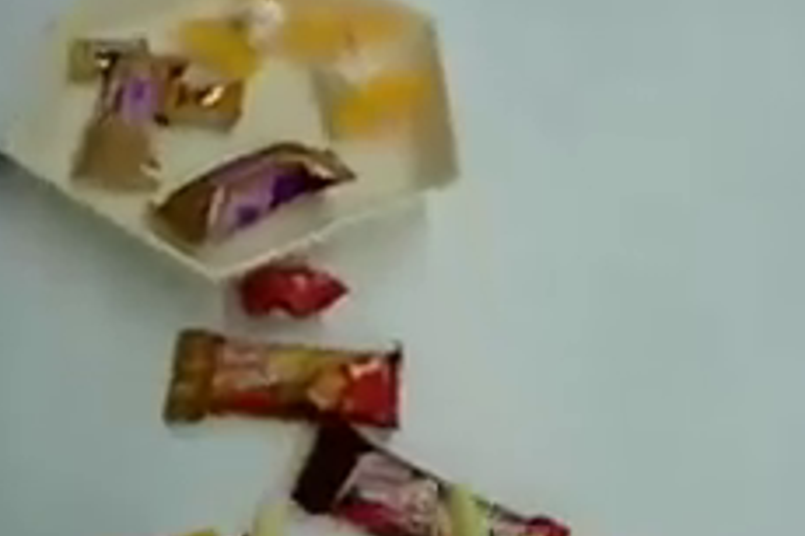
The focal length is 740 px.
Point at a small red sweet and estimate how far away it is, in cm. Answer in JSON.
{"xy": [292, 289], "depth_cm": 28.1}
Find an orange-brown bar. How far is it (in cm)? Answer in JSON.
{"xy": [281, 380], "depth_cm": 26.0}
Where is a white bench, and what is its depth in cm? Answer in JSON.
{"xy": [733, 275], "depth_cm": 35.1}
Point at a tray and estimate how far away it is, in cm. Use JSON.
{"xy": [421, 141], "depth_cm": 34.6}
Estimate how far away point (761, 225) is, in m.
0.380
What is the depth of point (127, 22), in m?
0.377
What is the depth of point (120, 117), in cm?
31.2
